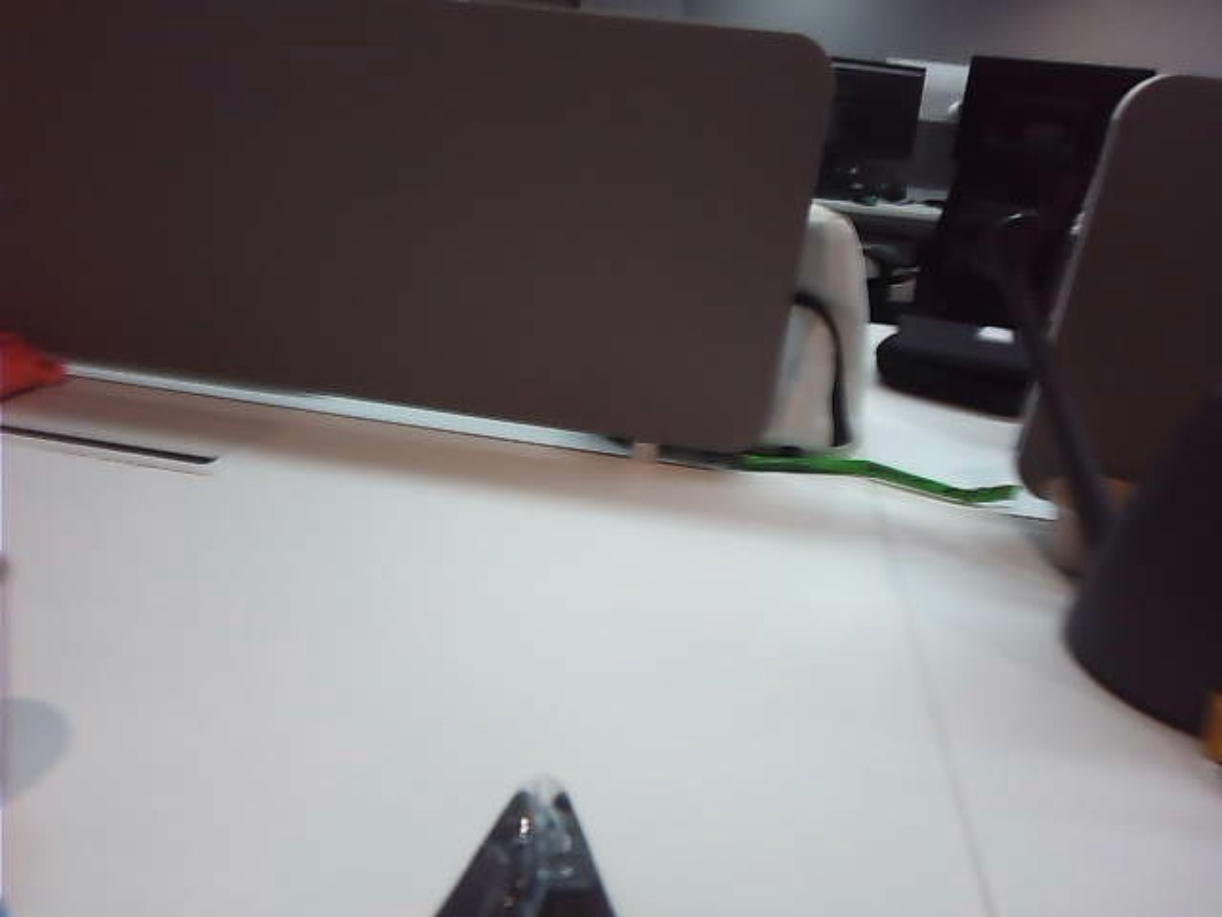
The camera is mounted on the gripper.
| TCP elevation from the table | 21.7cm |
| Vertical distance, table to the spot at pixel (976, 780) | 0.0cm |
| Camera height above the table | 28.8cm |
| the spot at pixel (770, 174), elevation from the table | 24.8cm |
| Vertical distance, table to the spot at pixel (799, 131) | 27.9cm |
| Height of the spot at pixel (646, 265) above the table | 17.1cm |
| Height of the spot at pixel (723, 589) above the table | 0.0cm |
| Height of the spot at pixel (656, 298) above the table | 14.6cm |
